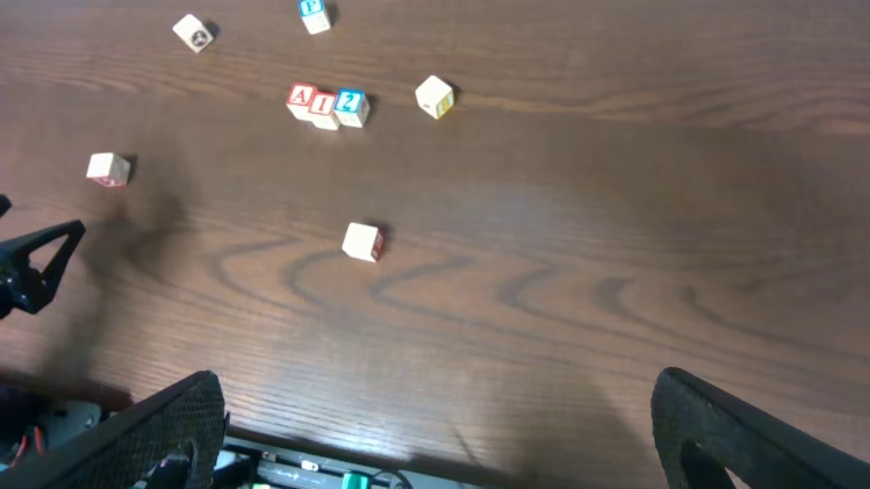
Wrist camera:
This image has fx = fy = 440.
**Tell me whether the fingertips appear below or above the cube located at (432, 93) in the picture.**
below

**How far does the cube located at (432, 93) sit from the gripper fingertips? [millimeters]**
448

